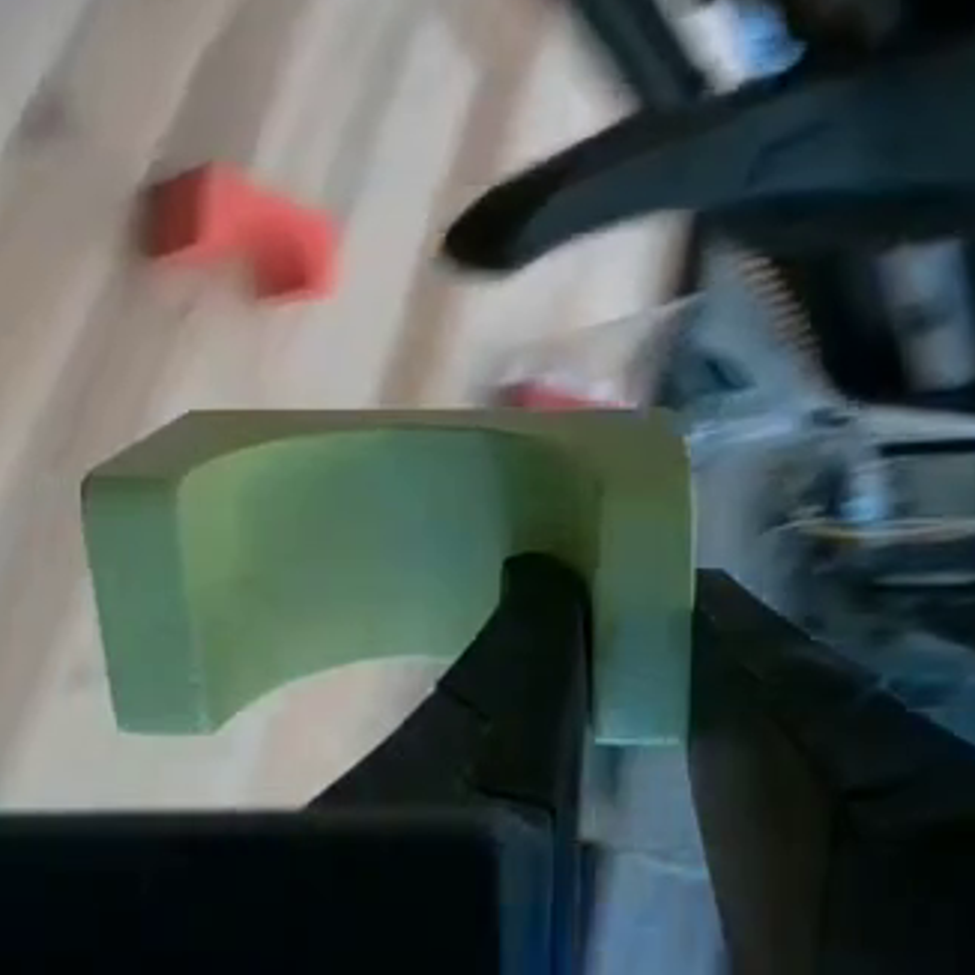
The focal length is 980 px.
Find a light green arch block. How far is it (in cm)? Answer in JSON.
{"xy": [369, 563], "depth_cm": 12.5}
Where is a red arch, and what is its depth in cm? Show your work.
Pixel: (231, 222)
Endpoints: (144, 193), (336, 268)
Size in the image = √((336 - 144)² + (268 - 193)²) = 206 px
Actual size ≈ 7.2 cm
Depth = focal length × actual size / size in the image = 980 × 7.2 / 206 = 34.3 cm
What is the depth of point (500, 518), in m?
0.119
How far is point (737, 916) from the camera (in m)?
0.081
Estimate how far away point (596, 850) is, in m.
0.527
